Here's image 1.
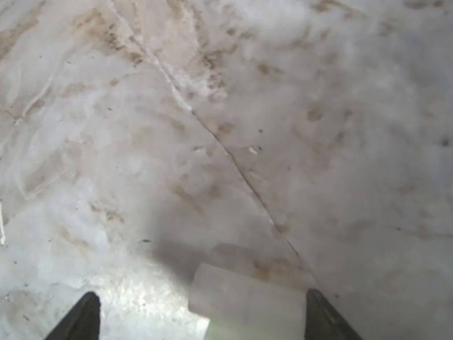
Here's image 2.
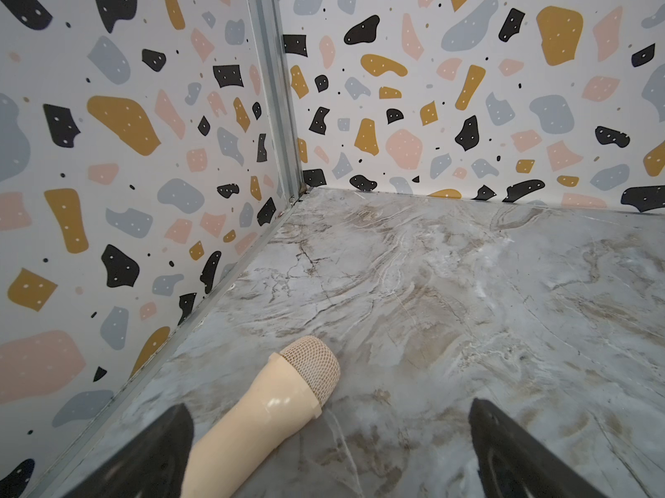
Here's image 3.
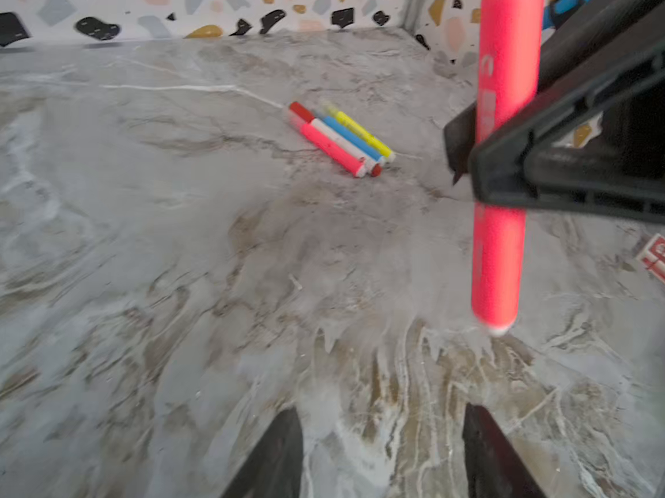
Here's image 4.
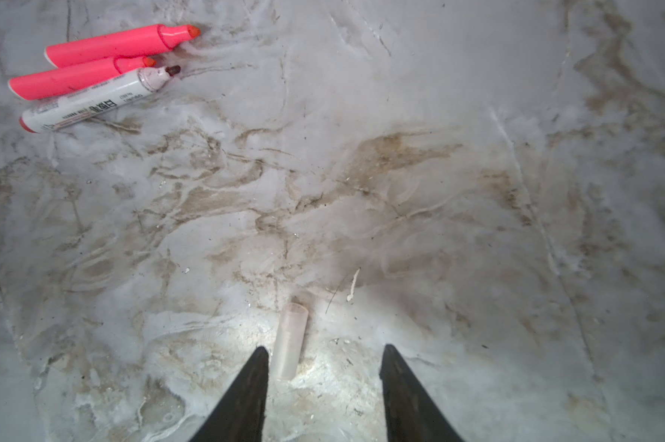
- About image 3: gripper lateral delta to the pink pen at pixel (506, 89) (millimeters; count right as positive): 31
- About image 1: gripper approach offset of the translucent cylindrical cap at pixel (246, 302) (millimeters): 6
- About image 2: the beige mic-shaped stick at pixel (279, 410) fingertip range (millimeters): 87
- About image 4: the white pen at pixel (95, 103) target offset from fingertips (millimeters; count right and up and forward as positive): [-159, 76, 122]
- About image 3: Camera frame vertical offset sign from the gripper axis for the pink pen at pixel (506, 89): up
